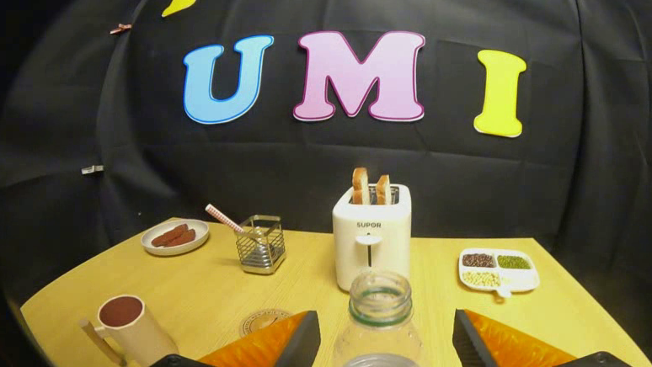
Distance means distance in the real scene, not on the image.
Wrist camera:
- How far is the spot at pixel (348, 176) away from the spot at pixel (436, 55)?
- 18.3 inches
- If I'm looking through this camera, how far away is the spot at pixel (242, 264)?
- 20.1 inches
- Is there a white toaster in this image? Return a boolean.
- True
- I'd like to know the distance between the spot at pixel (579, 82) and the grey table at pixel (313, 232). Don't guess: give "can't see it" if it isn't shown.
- can't see it
